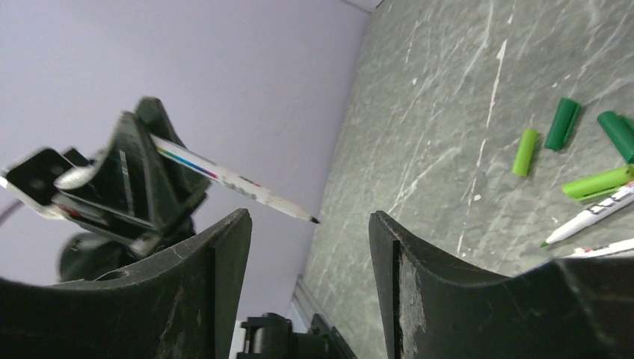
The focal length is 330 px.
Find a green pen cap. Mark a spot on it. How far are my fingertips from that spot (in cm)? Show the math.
Where the fingertips would meet: at (310, 218), depth: about 14.9 cm
Green pen cap: at (569, 108), depth: about 25.4 cm
Ahead = object depth - fingertip depth = 25.4 - 14.9 = 10.5 cm
Right of the fingertips: about 20.1 cm
Down from the fingertips: about -7.3 cm
Total distance = sqrt(ahead^2 + right^2 + down^2) = sqrt(10.5^2 + 20.1^2 + (-7.3)^2) = 23.8 cm
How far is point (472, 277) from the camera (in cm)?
6.6
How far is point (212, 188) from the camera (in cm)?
76.2
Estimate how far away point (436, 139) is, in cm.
42.6
